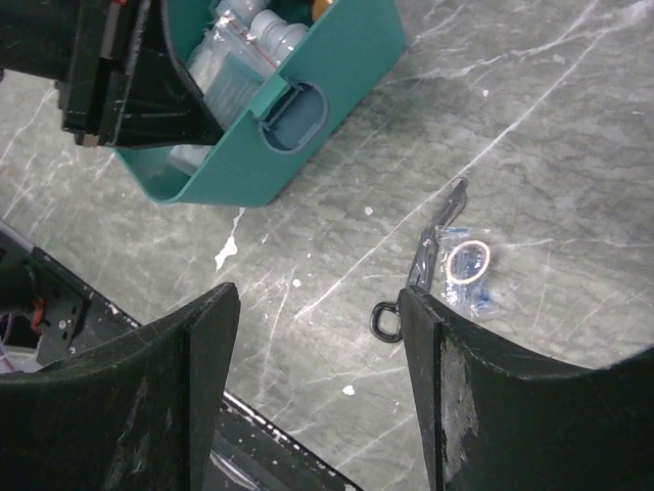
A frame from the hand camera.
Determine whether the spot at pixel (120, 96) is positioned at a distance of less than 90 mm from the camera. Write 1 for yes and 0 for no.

0

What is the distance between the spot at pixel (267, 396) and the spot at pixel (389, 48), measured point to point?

approximately 327 mm

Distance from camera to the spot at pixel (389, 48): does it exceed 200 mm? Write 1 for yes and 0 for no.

1

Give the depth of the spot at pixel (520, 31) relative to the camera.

approximately 304 mm

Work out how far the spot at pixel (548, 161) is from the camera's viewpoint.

approximately 299 mm

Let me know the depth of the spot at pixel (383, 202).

approximately 344 mm

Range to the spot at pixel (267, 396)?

approximately 387 mm

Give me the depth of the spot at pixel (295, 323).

approximately 375 mm

